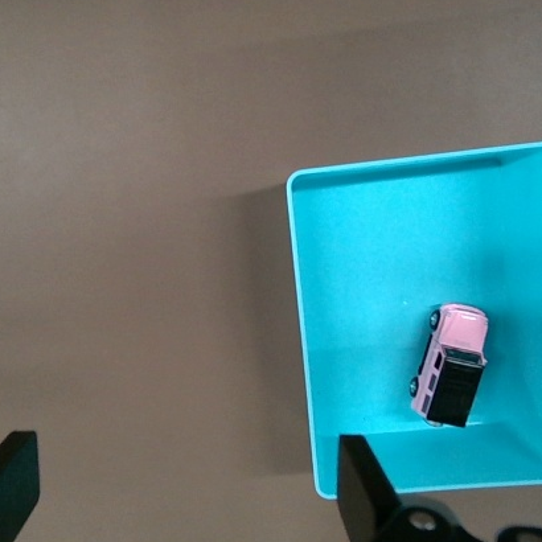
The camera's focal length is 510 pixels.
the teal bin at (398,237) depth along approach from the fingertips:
15.6in
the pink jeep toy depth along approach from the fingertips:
13.9in
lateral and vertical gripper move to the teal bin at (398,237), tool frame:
right 7.9in; up 1.5in
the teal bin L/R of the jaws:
right
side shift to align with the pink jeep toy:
right 9.4in
